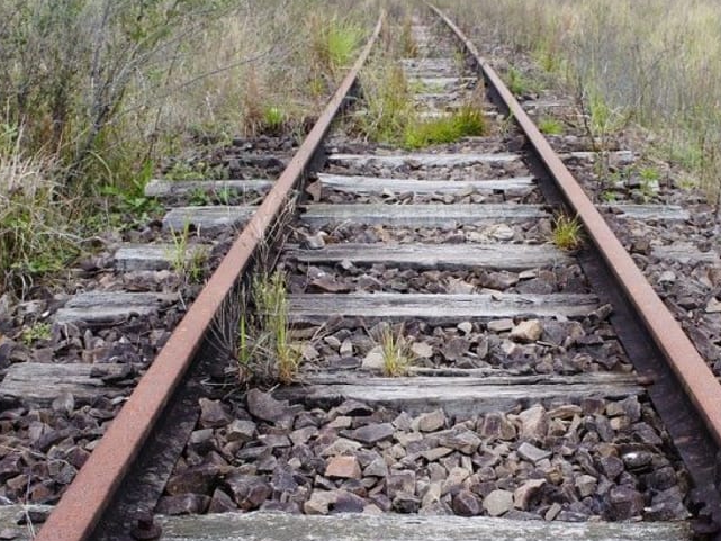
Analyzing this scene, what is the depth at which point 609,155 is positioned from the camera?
6426mm

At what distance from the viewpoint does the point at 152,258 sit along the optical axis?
4.42 meters

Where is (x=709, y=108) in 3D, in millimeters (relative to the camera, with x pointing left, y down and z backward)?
(-2406, -1121, -7255)

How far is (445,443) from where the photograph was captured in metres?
2.88

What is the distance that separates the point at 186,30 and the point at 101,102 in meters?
1.41

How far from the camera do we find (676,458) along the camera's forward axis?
2733 millimetres

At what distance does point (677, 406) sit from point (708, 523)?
0.56 metres

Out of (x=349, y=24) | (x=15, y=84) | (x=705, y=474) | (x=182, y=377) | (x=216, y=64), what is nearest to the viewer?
(x=705, y=474)

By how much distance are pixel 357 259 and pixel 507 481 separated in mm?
1889

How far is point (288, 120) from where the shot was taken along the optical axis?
289 inches

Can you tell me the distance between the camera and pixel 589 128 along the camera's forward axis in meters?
7.22

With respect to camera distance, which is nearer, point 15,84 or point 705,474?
point 705,474

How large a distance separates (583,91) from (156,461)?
657 cm

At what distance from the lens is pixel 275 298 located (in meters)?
3.61

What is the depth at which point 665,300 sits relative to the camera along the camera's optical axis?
376cm

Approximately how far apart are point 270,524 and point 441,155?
14.7 ft

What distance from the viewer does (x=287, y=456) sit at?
2.86 m

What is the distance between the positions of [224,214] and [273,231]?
659 millimetres

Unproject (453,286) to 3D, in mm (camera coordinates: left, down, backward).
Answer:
(-367, 62, -4183)

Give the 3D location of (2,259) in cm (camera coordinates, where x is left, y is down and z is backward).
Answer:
(141, -4, -436)

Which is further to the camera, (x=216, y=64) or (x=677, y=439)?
(x=216, y=64)

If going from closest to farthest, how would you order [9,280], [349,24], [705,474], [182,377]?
1. [705,474]
2. [182,377]
3. [9,280]
4. [349,24]

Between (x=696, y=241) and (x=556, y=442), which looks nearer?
(x=556, y=442)
